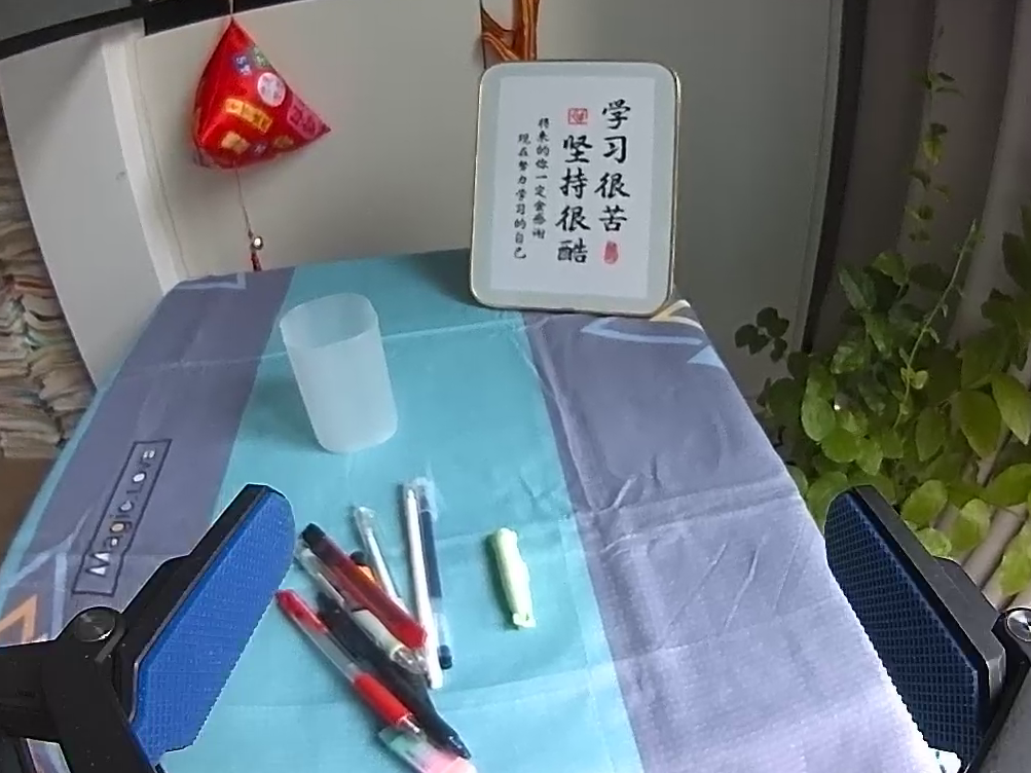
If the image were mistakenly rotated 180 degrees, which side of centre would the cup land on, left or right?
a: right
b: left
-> a
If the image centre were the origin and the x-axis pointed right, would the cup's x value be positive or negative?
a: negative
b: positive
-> a
